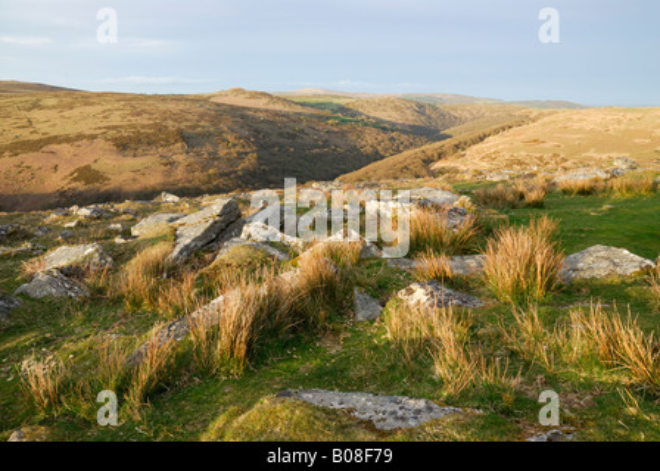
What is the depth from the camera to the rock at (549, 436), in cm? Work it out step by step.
Edge pixels: (525, 438), (574, 436)
True span across the view ~ 33.2 cm
Apparent span = sqrt((574 - 525)**2 + (438 - 436)**2) = 49 px
Focal length ~ 390 px
Depth = focal length * true span / apparent span = 390 * 33.2 / 49 = 264.2 cm
